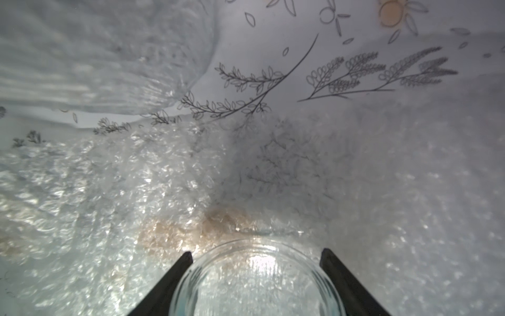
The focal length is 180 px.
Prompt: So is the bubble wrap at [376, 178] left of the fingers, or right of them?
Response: right

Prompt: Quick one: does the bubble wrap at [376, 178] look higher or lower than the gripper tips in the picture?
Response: In the picture, the bubble wrap at [376, 178] appears higher than the gripper tips.

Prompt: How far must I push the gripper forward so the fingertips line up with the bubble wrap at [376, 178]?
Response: About 2 centimetres along the axis.

